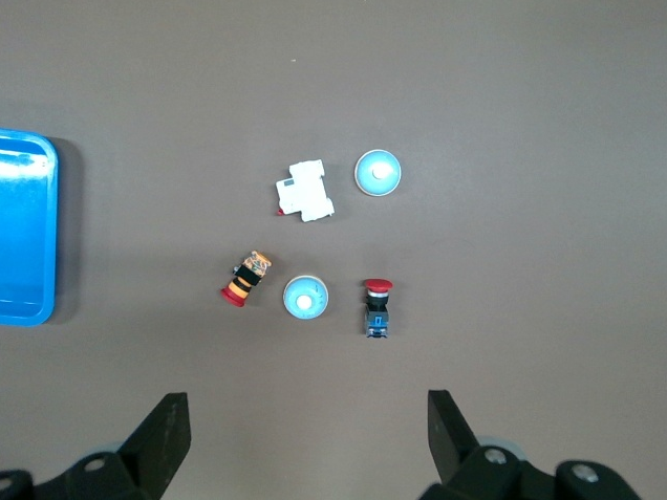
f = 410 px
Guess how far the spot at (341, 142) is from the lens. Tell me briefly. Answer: 22.3 in from the camera.
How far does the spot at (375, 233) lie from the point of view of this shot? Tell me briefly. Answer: 22.9 in or so.
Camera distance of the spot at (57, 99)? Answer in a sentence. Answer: I'd say 21.7 in.
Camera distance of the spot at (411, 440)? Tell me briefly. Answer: About 24.4 in from the camera.
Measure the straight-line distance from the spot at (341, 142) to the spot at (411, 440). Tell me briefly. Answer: Looks like 18.1 in.
